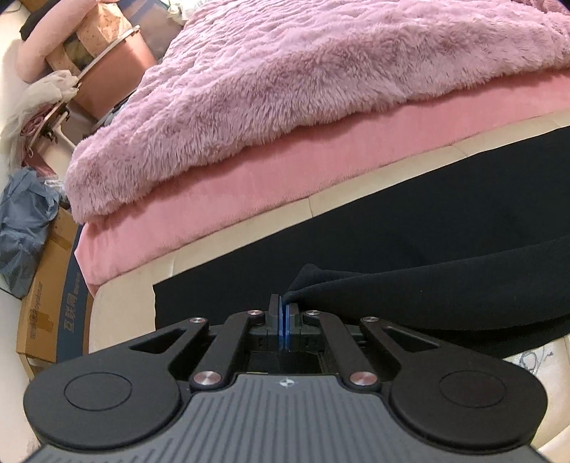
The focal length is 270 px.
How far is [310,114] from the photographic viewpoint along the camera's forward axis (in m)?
0.292

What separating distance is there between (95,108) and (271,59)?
5.430 feet

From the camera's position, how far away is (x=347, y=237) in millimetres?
249

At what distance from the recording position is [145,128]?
0.289 meters

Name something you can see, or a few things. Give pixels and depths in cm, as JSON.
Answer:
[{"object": "bed", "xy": [198, 260], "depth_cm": 32.2}, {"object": "flat pink sheet", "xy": [214, 199], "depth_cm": 32.9}, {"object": "fluffy pink blanket", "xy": [285, 89], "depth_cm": 27.8}, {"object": "pants", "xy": [410, 249], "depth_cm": 21.8}]

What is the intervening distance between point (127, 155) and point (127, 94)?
1433 millimetres

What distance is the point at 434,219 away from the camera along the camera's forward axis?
220 mm

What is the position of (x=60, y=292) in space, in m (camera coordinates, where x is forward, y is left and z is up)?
(0.743, 0.878, -0.216)

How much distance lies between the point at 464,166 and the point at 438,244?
9.9cm

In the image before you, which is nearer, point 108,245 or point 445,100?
point 445,100

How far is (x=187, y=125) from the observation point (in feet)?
0.955

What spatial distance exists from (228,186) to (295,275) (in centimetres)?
14.8

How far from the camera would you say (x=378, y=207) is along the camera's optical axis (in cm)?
24.9

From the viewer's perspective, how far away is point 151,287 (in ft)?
1.101

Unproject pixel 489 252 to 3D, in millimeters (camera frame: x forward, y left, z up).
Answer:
(184, -181, -13)

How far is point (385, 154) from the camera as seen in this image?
0.932 feet

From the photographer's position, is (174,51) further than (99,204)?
Yes

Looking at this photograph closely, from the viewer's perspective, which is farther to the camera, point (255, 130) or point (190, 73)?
point (190, 73)
